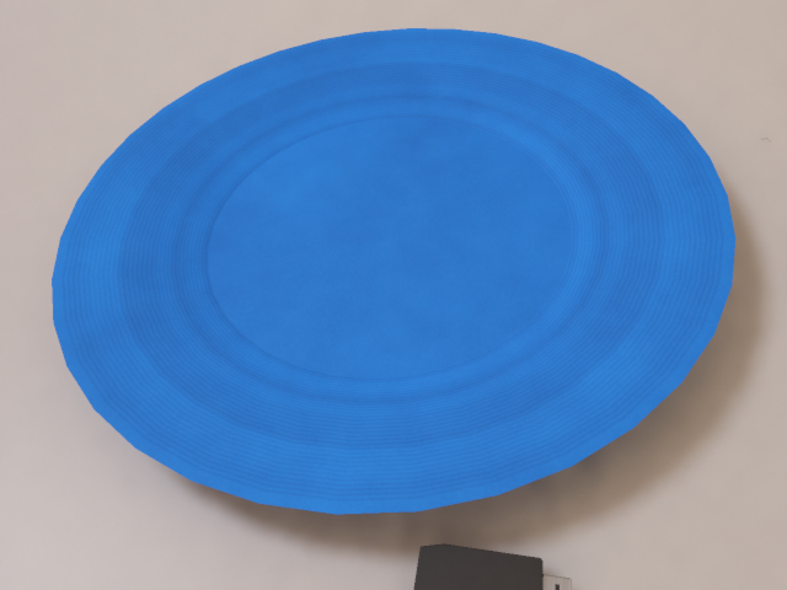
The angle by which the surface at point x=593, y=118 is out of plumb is 74°.
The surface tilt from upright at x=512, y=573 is 90°.
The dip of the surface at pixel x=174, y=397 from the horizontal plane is 16°.
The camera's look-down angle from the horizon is 49°.
